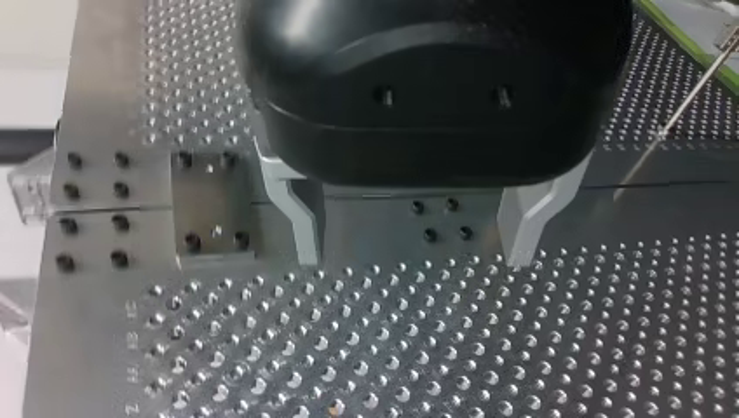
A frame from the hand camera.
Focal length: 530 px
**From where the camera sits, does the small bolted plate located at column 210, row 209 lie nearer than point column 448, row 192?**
yes

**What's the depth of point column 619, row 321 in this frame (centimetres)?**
about 38.6 centimetres

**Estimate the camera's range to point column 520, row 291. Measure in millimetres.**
about 383 millimetres

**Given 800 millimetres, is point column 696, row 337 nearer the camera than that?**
yes

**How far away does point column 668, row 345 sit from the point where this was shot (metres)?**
about 0.380 metres

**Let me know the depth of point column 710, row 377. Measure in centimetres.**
about 36.8 centimetres

